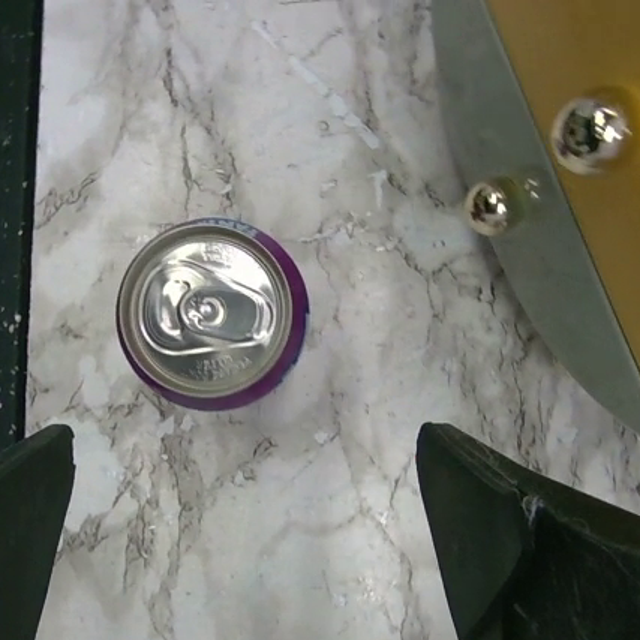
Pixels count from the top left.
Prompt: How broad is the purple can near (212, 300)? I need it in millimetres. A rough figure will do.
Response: 61 mm.

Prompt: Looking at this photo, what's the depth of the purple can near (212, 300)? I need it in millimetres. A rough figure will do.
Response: 183 mm.

